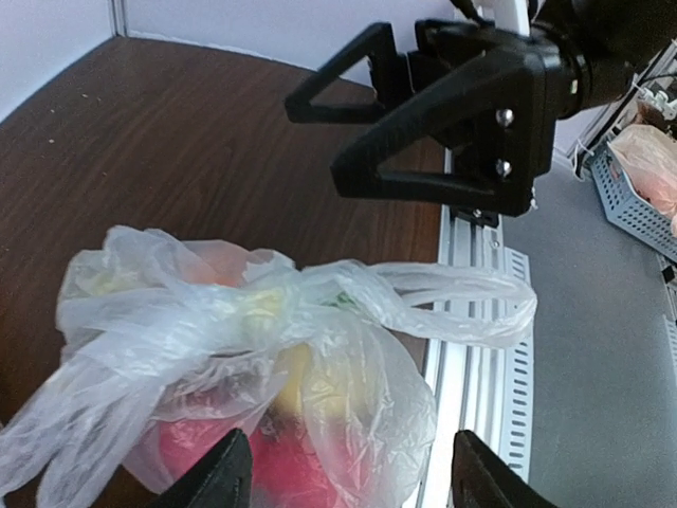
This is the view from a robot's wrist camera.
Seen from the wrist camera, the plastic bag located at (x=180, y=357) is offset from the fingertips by 7 centimeters left.
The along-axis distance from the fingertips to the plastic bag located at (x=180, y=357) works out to 4 centimeters.
